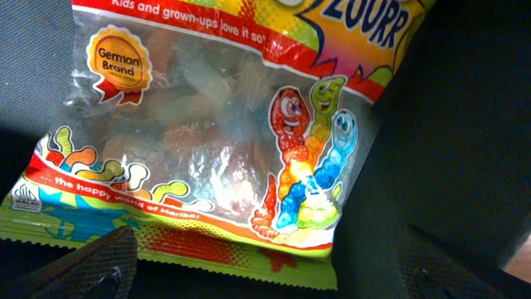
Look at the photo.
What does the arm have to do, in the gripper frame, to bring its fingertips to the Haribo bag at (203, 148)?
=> Left: 27 millimetres, up: 21 millimetres, forward: 37 millimetres
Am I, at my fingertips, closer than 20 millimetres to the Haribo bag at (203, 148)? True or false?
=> False
